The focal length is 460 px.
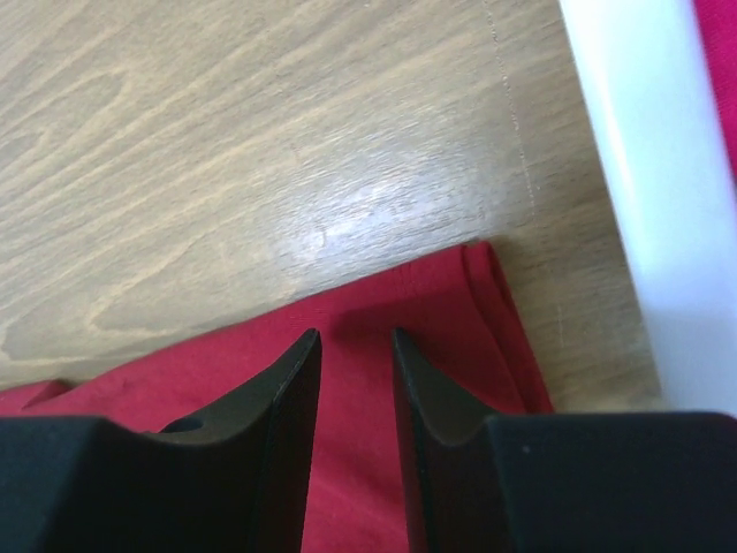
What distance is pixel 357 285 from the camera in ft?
0.510

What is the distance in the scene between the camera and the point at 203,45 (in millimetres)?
162

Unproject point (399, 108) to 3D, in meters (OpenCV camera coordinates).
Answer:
(0.009, -0.052, 0.138)

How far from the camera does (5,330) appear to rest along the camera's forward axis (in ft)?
0.913

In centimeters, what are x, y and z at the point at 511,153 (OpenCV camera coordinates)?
(4.0, -3.5, 12.8)

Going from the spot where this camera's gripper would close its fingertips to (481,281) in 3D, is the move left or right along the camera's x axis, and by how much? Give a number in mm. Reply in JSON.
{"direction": "right", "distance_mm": 38}

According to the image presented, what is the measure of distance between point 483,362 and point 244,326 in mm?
96

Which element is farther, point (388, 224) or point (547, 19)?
point (388, 224)

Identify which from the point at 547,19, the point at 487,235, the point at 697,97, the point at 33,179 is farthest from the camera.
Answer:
the point at 33,179

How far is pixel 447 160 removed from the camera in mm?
136

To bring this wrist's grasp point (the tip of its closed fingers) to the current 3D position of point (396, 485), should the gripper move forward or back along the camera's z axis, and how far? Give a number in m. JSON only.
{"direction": "forward", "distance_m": 0.024}

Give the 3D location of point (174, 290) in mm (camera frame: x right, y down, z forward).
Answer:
(-88, 5, 203)

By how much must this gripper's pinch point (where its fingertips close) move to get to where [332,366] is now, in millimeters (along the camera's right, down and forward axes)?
(-9, 13, 19)

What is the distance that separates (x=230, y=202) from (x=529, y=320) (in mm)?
117

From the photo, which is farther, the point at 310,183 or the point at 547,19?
the point at 310,183

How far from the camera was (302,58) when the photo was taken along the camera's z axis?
147 millimetres

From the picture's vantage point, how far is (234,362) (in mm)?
189

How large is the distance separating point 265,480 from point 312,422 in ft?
0.175

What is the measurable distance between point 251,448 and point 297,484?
44 mm

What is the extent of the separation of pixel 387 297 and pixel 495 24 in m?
0.085

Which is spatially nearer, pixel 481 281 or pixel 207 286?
pixel 481 281

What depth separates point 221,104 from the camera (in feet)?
0.544

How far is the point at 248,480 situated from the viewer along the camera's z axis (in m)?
0.066

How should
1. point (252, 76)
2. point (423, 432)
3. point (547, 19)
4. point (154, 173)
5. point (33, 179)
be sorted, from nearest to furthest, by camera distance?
point (423, 432)
point (547, 19)
point (252, 76)
point (154, 173)
point (33, 179)

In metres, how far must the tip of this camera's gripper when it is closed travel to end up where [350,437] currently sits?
0.048

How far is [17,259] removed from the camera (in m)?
0.251

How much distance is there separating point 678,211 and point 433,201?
0.214 feet
